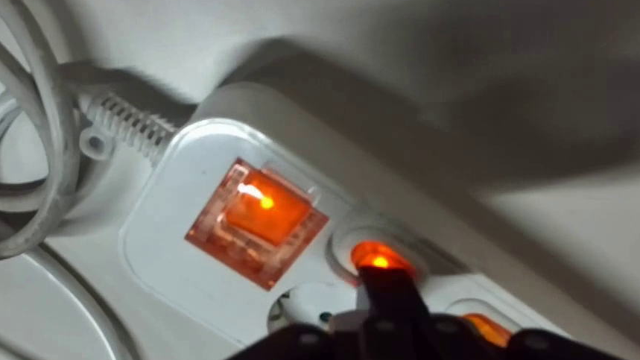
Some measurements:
The big square main switch near 266,209 is roughly 3.2 cm across.
The distance from the camera to the big square main switch near 266,209 comes out to 16.4 cm.
